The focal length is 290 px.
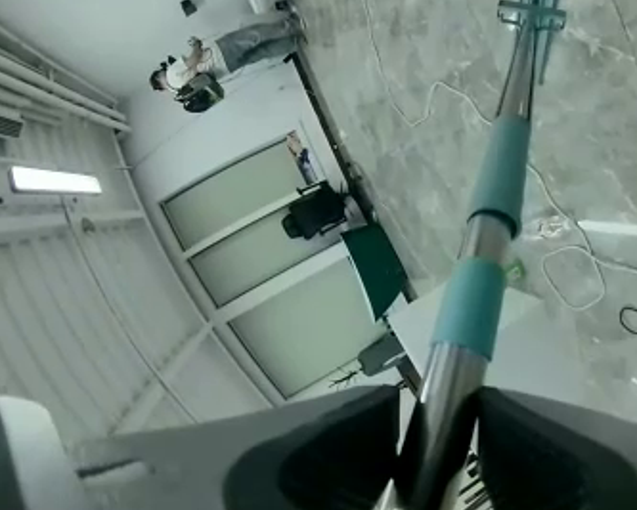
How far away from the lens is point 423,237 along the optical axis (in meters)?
2.121

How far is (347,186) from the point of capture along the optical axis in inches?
148.21

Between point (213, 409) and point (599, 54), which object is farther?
point (213, 409)

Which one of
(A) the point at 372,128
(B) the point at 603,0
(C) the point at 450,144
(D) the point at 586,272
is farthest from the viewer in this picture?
(A) the point at 372,128

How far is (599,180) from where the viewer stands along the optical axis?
0.433 metres

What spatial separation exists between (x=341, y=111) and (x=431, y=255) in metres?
1.701

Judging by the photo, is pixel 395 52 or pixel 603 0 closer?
pixel 603 0

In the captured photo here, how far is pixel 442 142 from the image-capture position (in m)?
1.126

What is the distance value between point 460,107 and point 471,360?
1.065 metres

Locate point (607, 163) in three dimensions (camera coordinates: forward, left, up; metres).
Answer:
(0.392, -0.602, 0.210)

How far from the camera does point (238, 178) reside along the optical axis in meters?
4.079

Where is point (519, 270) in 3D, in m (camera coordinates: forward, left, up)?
(0.930, -0.764, -0.067)

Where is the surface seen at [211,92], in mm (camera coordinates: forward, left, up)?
(2794, 1152, 1552)

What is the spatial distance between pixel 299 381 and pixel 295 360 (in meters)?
0.366

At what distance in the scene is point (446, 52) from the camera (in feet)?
2.597

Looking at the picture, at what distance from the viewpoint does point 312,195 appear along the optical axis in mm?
3765

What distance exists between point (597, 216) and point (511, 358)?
2.267 feet

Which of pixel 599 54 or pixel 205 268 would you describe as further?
pixel 205 268

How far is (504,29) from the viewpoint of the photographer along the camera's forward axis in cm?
50.9

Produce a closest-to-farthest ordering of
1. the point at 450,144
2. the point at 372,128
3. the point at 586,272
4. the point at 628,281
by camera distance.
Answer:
1. the point at 628,281
2. the point at 586,272
3. the point at 450,144
4. the point at 372,128

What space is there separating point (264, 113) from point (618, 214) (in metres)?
4.112

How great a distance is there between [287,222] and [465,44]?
11.246ft

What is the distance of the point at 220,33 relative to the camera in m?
2.967
